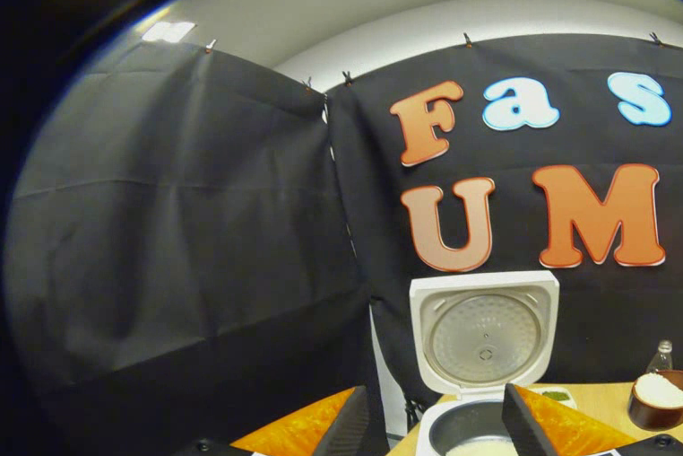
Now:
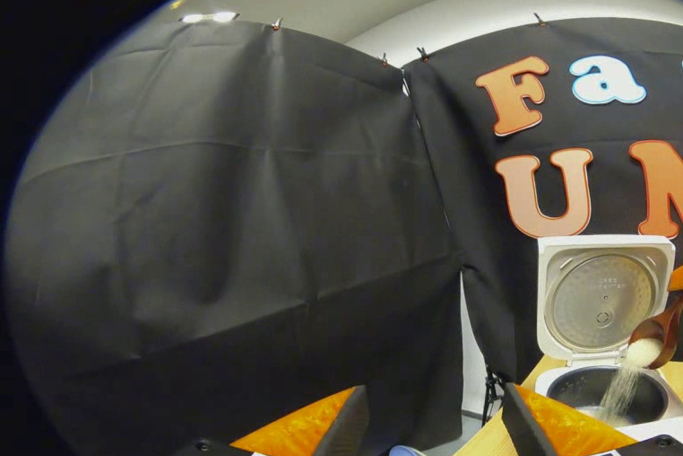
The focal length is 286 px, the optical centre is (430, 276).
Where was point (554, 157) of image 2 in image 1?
[457, 188]
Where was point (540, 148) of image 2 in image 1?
[445, 178]
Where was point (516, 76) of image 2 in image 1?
[430, 103]
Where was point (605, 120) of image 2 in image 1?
[512, 147]
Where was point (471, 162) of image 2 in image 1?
[380, 193]
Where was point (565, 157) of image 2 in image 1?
[467, 187]
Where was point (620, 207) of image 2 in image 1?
[522, 236]
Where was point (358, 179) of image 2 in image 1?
[260, 213]
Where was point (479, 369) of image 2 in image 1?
[396, 396]
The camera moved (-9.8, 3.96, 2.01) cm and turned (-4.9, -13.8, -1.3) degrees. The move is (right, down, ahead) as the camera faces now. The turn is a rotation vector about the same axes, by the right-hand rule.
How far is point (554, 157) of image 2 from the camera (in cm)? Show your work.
Match in image 1: (457, 188)
Lens distortion: too large to triangulate
Estimated depth ≈ 78.0 cm
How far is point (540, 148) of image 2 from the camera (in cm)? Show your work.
Match in image 1: (445, 178)
Lens distortion: too large to triangulate
Estimated depth ≈ 80.4 cm
